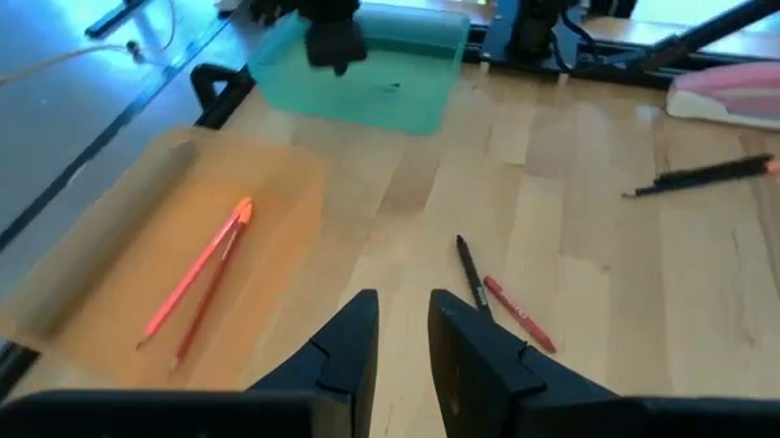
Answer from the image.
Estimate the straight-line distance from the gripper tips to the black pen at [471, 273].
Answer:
Distance is 306 millimetres.
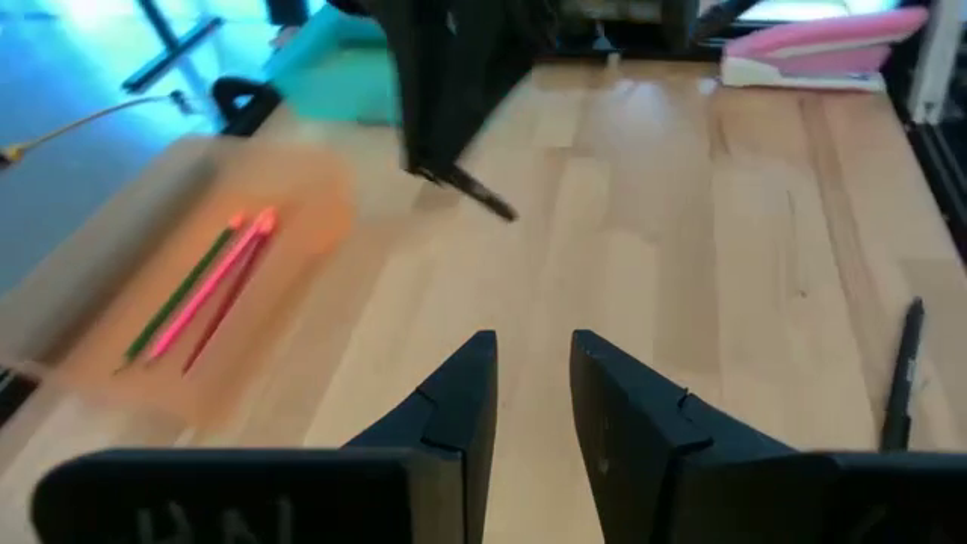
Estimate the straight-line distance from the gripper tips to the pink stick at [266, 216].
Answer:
Distance is 448 millimetres.
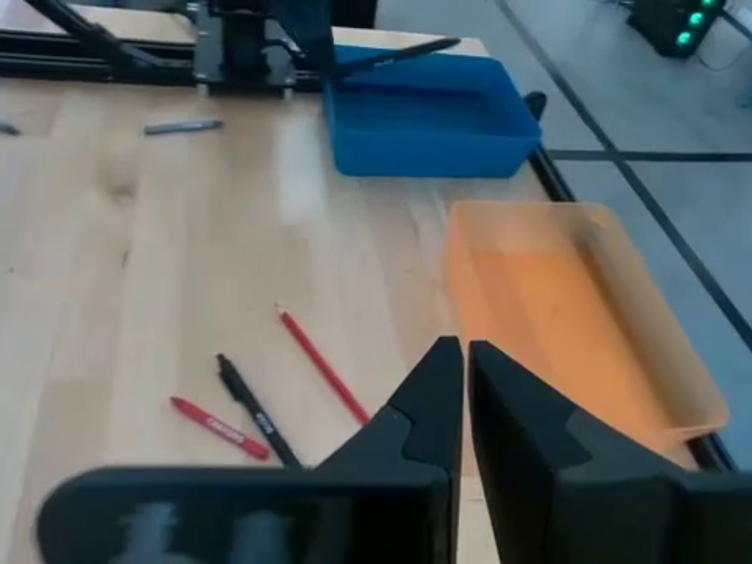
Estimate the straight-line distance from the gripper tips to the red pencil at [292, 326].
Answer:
Distance is 364 millimetres.
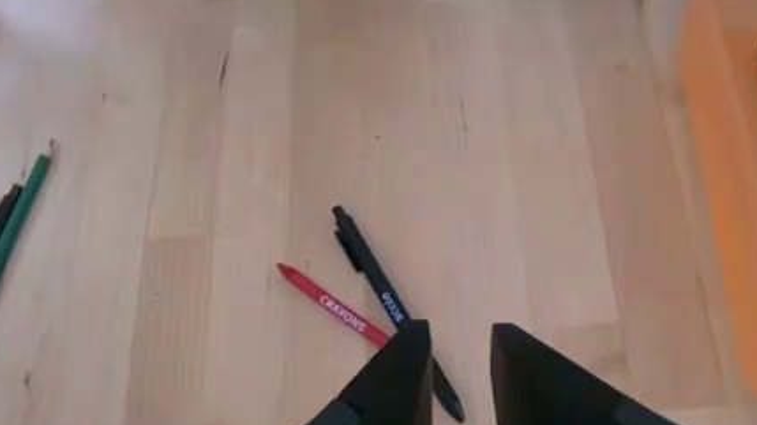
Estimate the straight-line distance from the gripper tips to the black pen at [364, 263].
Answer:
Distance is 230 millimetres.
